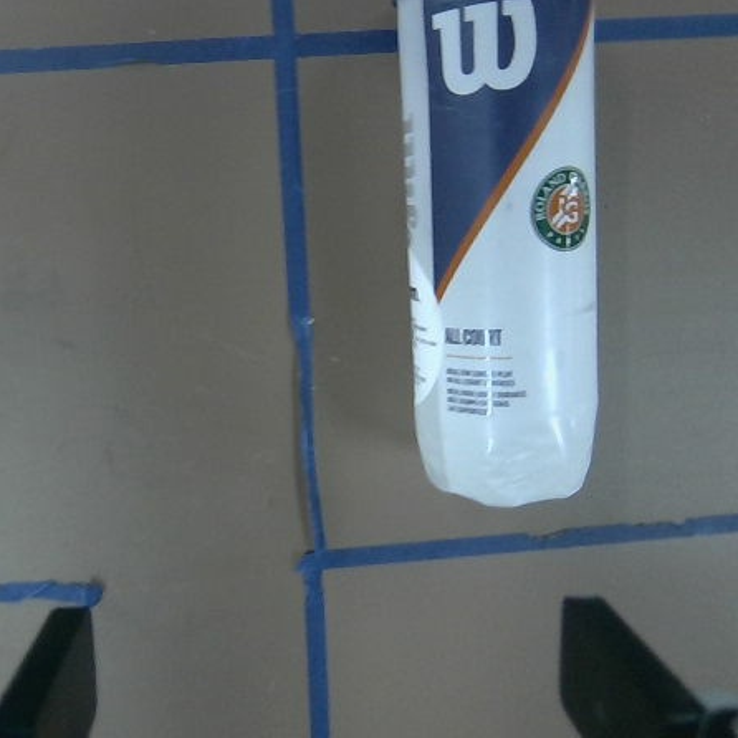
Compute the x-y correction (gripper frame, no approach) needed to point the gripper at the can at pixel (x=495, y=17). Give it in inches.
Right by 3 in and up by 6 in
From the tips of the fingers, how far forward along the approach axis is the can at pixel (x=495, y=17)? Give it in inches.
Around 5 in
